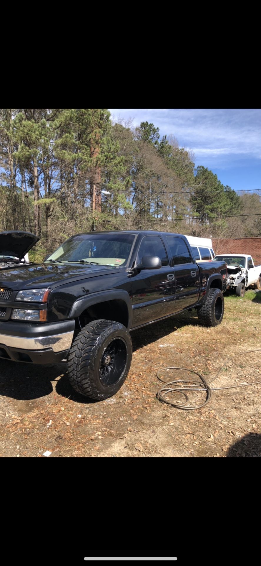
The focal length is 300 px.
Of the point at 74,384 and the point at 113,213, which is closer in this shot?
the point at 74,384

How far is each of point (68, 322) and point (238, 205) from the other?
133 ft

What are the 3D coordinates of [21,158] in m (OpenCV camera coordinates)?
(-5.54, -6.31, 15.33)

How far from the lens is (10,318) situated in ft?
8.98

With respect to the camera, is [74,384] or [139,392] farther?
[139,392]

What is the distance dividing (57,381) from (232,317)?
16.7ft

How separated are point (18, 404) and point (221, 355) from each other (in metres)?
3.05

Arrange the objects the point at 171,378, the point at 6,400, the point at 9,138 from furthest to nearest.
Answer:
the point at 9,138 > the point at 171,378 > the point at 6,400

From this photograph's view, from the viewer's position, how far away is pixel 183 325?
21.6 feet

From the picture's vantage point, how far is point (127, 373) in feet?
11.2

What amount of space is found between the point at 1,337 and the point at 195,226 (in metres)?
30.7

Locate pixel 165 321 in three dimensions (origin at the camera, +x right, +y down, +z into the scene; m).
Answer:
(0.79, 0.88, 6.91)

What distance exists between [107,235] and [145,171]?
24181mm

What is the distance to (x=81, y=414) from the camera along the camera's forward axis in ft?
9.76

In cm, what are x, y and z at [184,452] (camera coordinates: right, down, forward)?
(44, 137, 246)

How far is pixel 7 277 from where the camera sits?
3.04m

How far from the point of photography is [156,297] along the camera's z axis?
412cm

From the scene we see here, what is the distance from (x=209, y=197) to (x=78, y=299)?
113 ft

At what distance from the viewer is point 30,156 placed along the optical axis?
15.5 metres

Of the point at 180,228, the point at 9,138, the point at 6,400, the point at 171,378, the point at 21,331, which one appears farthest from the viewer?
the point at 180,228

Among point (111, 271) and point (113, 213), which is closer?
point (111, 271)

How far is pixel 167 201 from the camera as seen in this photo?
28.5 meters

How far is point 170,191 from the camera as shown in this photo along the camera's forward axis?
94.7 feet
